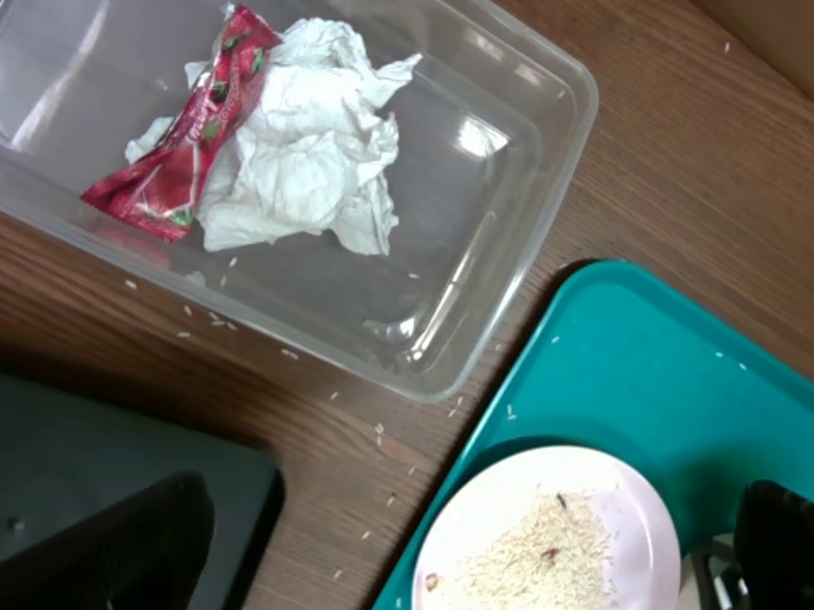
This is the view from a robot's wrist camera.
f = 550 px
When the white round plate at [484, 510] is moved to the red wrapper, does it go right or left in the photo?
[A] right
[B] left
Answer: [B] left
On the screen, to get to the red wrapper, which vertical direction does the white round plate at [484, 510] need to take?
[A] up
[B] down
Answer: [A] up
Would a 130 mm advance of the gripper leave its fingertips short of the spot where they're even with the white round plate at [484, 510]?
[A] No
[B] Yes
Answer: [B] Yes
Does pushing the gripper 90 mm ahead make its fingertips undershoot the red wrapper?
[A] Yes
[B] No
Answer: [A] Yes
